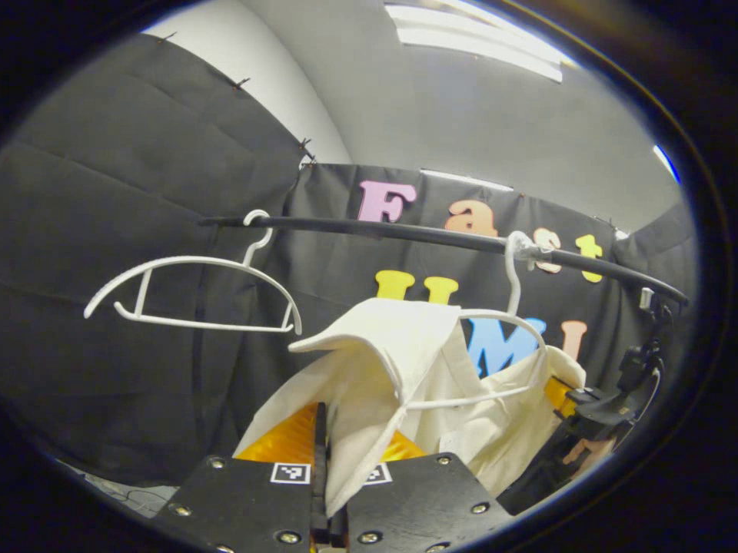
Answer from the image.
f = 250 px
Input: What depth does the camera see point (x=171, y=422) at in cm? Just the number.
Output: 58.1
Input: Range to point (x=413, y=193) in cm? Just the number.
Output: 99.4
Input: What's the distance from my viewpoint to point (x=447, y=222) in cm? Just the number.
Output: 91.6
